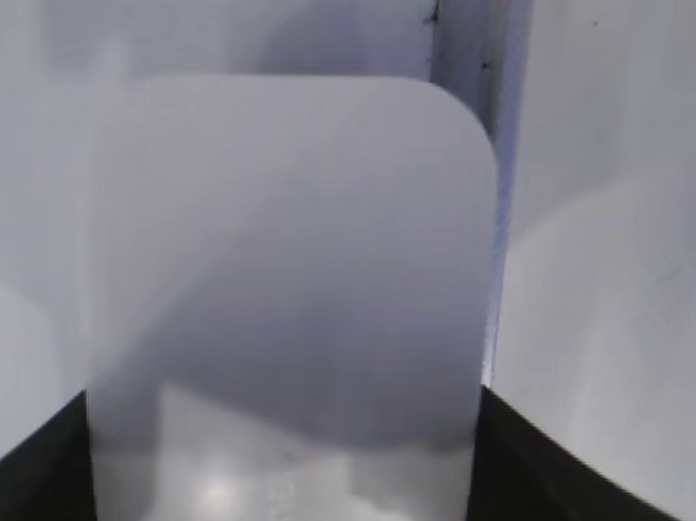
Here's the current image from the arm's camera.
Measured from the fingertips, the eraser at 283,258 is 3.9 cm away.
